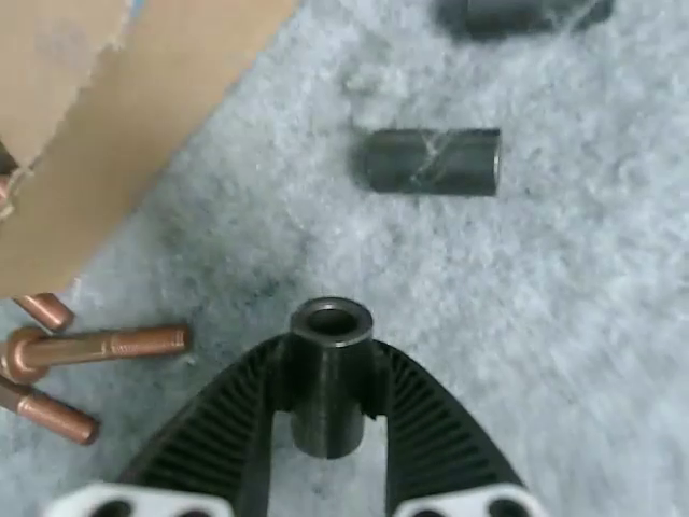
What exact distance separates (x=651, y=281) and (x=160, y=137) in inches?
5.90

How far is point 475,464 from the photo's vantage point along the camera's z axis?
8.5cm

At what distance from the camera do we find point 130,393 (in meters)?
0.19

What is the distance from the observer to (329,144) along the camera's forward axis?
0.509 feet

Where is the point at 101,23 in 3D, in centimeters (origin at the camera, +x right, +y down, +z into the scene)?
(-9.4, -8.6, 17.8)

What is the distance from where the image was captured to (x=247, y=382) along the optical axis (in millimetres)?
105

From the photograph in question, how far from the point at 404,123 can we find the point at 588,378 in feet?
0.29

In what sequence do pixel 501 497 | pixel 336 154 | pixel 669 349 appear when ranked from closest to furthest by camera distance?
pixel 501 497 < pixel 669 349 < pixel 336 154

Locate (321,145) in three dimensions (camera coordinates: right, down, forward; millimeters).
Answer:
(-12, -36, 156)

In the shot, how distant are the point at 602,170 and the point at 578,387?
0.06m

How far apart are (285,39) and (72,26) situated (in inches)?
3.53

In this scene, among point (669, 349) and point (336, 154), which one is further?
point (336, 154)

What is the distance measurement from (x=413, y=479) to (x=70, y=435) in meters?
0.16

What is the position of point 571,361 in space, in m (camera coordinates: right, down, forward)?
(0.059, 0.029, 0.136)

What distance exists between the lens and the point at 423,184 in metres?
0.14

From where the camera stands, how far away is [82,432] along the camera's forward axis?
183mm

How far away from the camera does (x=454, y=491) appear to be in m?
0.08

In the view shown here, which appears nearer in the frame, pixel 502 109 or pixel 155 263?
pixel 502 109

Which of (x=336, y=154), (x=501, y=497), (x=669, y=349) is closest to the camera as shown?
(x=501, y=497)

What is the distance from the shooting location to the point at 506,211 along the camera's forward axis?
13.9 cm

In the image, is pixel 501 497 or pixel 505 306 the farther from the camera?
pixel 505 306

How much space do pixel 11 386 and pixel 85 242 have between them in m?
0.07

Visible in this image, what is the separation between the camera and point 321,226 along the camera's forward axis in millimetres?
158
